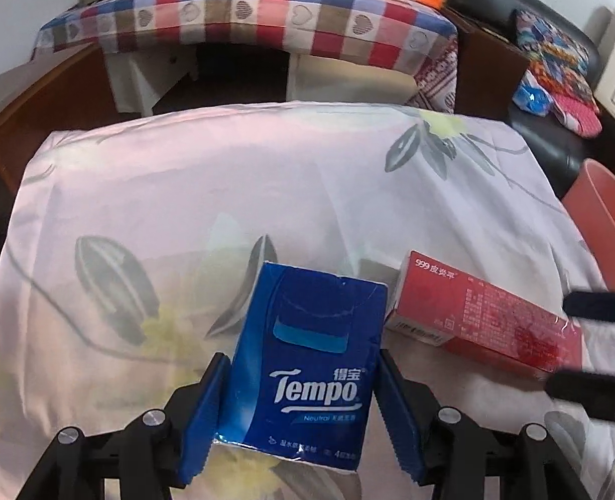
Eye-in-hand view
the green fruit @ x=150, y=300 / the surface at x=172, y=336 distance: can't see any green fruit
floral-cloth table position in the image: x=205, y=180
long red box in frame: yes
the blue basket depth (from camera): not in frame
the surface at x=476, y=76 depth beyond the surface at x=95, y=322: 49 cm
